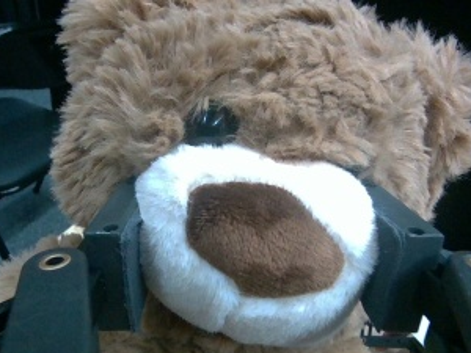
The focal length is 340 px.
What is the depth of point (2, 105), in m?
1.037
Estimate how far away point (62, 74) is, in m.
0.838
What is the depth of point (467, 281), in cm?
6.5
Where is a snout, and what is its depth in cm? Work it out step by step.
Location: (259, 243)
Opposite edges: (207, 185), (312, 291)
Size in the image = sqrt((312 - 207)**2 + (291 - 185)**2) = 149 px
Physical size ~ 3.5 cm
Depth = focal length * physical size / size in the image = 340 * 3.5 / 149 = 8.0 cm
